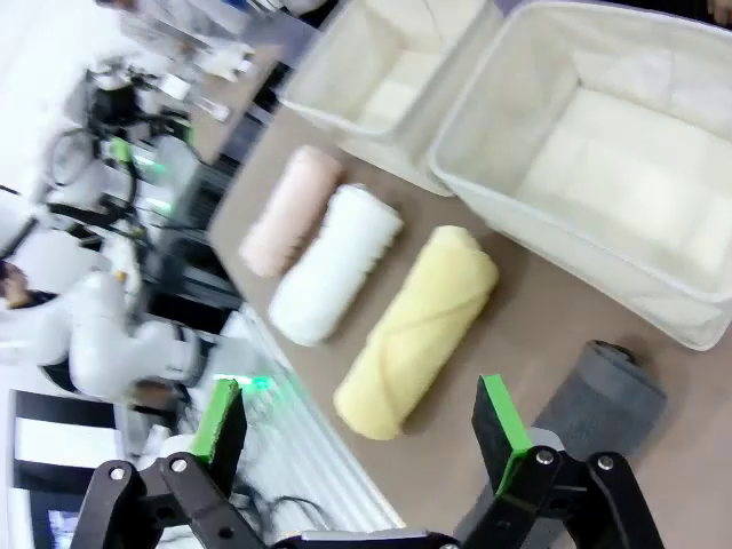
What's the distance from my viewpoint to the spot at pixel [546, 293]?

Around 37.0 cm

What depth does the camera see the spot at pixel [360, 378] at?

Around 39.9 cm

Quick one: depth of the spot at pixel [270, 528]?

Around 72.1 cm

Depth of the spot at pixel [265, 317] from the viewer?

Around 65.7 cm

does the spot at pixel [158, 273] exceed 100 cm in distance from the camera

Yes

